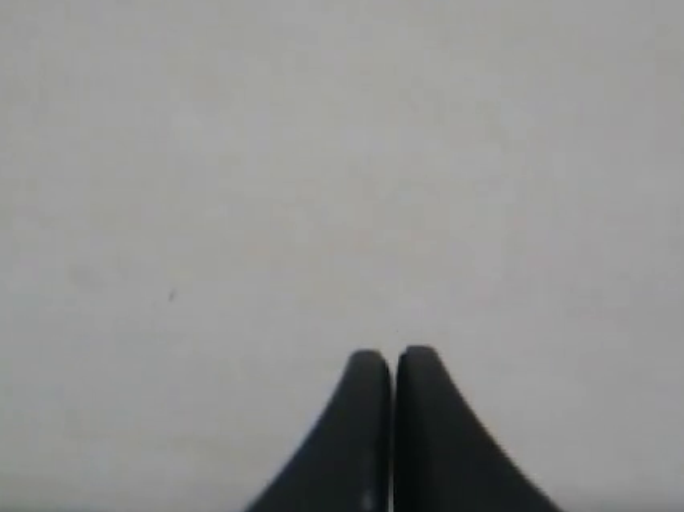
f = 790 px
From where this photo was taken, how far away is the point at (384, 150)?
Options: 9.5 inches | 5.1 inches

9.5 inches

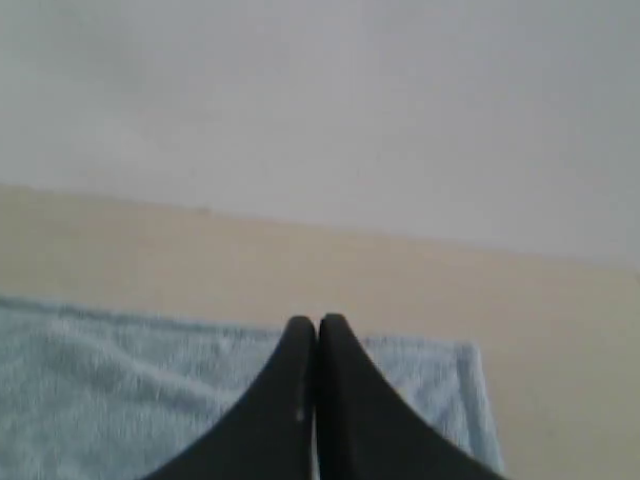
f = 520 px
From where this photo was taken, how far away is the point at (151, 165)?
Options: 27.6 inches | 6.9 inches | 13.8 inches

27.6 inches

